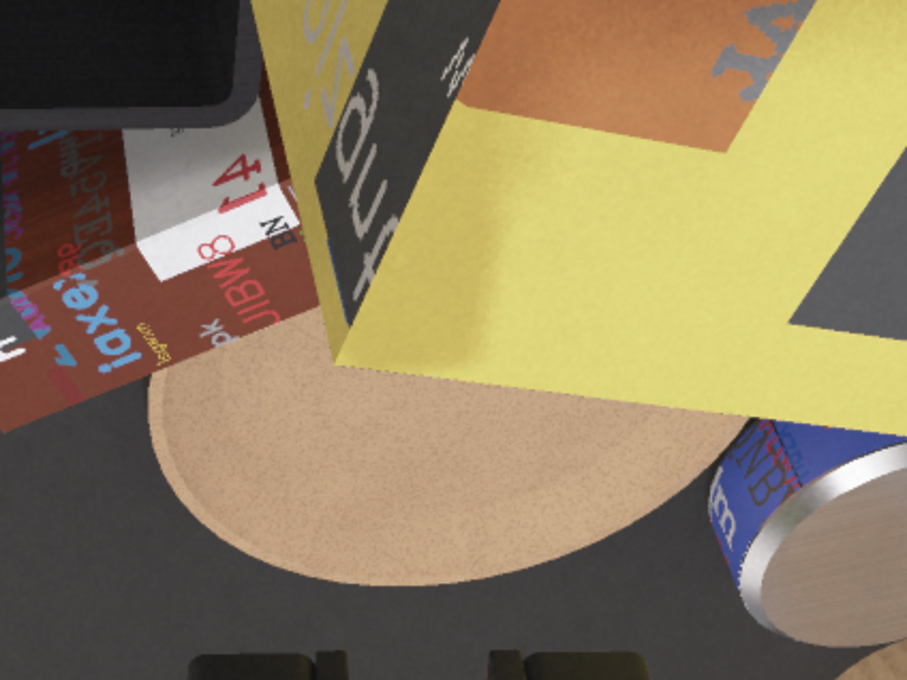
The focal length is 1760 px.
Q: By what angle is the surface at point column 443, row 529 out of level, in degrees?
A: 28°
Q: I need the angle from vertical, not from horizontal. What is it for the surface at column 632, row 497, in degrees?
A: 55°
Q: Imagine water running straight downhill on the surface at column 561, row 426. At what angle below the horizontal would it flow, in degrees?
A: 0°
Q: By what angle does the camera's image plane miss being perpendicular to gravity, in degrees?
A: 47°
